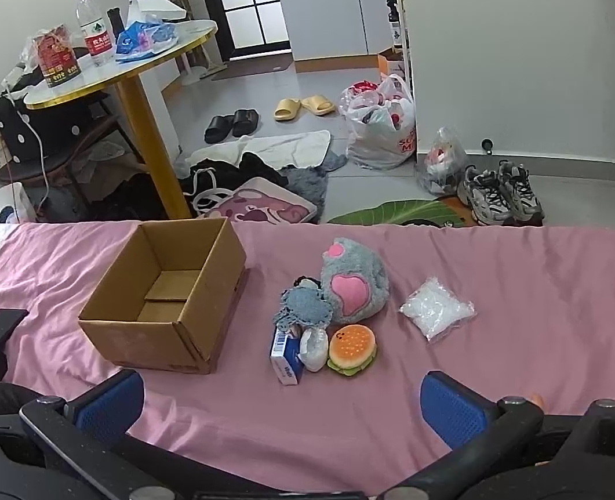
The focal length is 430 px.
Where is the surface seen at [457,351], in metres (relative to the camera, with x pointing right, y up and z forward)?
(0.170, -0.113, 0.457)

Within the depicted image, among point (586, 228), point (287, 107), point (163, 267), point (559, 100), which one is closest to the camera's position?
point (586, 228)

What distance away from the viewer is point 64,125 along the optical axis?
4.341 ft

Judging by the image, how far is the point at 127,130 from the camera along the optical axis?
1656 millimetres

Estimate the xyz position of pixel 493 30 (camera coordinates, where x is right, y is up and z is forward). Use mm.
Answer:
(598, 699, 1154)

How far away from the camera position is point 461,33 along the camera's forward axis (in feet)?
3.918

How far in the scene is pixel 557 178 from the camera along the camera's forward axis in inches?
54.91

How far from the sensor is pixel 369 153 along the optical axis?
1568mm

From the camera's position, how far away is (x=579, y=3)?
989mm

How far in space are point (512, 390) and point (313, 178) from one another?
4.236ft

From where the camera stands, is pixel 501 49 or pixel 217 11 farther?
pixel 217 11

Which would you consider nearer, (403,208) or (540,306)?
(540,306)

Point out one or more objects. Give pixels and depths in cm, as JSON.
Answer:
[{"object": "round gold-legged side table", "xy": [129, 72], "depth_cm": 80.3}, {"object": "small white pouch", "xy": [315, 347], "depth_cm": 46.1}, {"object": "squishy hamburger toy", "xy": [352, 347], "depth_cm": 46.0}, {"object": "blue-and-white packet", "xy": [284, 353], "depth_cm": 44.2}, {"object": "grey plush paw", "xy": [352, 286], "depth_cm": 48.7}]

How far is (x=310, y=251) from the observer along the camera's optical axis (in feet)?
2.071

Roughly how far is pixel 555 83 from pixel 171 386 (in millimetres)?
1434

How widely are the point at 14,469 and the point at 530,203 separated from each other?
1385 millimetres

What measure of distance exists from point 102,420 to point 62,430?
0.030 m

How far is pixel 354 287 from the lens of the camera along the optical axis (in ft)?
1.594
